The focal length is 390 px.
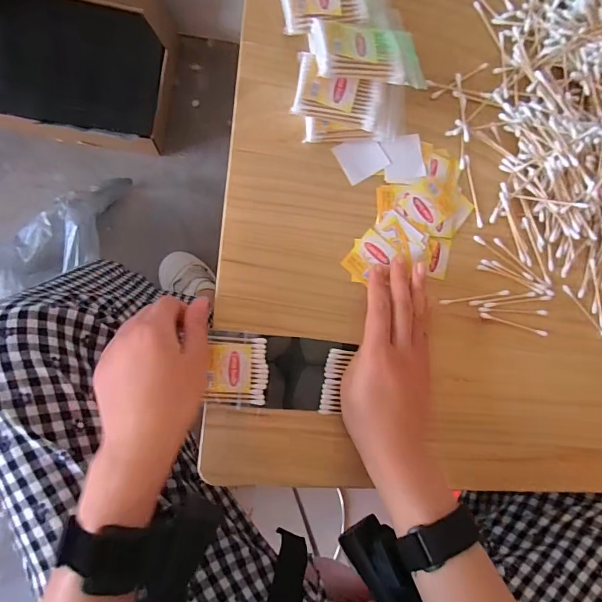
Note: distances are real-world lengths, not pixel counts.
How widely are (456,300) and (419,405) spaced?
10.6 centimetres

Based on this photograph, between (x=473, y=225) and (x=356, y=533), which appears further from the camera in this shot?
(x=473, y=225)

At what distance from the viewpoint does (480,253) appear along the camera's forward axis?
37.8 cm

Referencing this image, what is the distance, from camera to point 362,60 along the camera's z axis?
321mm

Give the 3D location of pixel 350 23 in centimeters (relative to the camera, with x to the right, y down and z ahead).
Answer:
(4.3, -23.9, 33.9)

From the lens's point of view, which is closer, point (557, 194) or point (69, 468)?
point (69, 468)

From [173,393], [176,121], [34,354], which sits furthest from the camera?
[176,121]

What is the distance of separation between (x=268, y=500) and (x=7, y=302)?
2.298ft

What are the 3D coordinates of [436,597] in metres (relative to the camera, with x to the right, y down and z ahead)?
(0.092, 0.201, 0.267)

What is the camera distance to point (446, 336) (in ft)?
1.194

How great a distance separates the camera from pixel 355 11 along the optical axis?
13.41 inches

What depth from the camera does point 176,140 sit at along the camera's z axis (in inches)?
35.50

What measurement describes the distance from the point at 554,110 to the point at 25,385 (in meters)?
0.519

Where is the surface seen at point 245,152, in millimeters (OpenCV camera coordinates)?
(-50, -132, 350)

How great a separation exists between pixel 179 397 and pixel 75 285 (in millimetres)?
285

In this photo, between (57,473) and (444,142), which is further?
(444,142)

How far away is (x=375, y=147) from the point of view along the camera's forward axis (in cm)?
36.6

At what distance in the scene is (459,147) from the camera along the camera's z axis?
0.382 meters

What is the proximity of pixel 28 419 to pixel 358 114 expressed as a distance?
0.355 metres

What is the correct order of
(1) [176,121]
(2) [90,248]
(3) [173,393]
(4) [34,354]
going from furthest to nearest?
(1) [176,121]
(2) [90,248]
(4) [34,354]
(3) [173,393]

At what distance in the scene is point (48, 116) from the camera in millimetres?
784

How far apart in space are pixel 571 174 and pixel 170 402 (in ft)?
1.334

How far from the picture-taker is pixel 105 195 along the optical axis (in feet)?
2.282
